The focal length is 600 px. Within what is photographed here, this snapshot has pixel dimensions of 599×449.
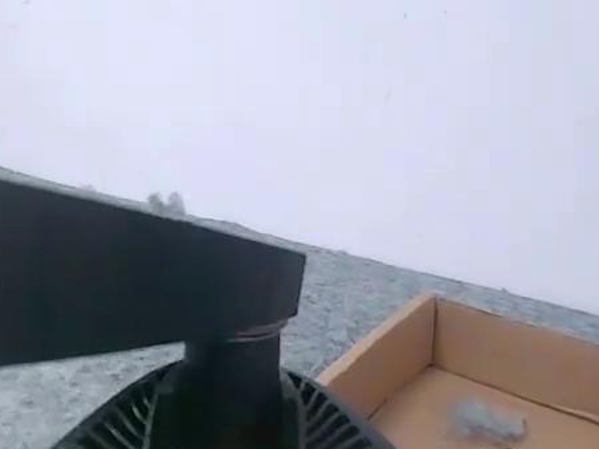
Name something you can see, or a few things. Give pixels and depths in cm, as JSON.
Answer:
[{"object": "black sleeve", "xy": [225, 400], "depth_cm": 10.6}]

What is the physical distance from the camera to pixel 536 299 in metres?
0.432

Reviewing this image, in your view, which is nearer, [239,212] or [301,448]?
[301,448]

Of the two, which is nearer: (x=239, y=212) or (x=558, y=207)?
(x=558, y=207)

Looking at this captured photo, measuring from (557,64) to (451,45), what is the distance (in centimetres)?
6.8

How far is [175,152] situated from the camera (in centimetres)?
53.8

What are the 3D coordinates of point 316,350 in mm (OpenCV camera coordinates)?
(9, 70, 327)

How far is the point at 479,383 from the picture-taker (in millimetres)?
307

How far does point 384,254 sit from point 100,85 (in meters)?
0.306

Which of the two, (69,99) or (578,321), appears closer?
(578,321)

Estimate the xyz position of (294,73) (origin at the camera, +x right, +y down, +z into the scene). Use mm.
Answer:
(-4, -116, 468)

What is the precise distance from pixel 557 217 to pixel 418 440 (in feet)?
0.726

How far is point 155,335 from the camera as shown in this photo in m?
0.083

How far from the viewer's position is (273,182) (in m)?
0.502

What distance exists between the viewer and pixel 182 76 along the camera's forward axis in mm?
513

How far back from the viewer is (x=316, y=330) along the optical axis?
1.149 ft

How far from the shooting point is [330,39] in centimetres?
45.0

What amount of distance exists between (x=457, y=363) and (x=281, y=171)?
239 mm
